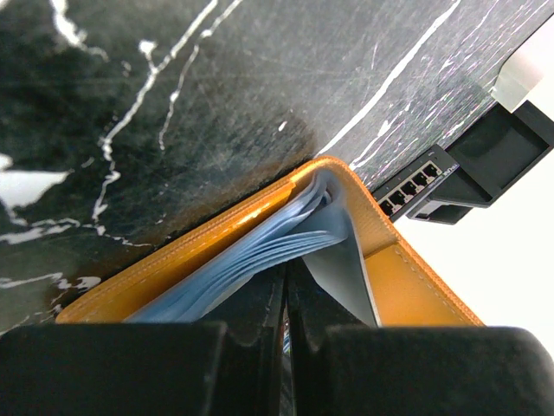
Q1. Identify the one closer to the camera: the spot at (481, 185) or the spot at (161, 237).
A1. the spot at (161, 237)

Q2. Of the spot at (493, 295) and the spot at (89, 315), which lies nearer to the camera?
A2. the spot at (89, 315)

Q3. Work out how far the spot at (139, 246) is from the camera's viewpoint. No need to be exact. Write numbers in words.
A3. seven centimetres

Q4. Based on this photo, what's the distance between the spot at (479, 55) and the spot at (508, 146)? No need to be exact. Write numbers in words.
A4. thirty-three centimetres

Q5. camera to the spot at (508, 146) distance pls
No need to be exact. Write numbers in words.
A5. forty-one centimetres

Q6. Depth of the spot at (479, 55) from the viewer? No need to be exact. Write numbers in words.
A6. fourteen centimetres

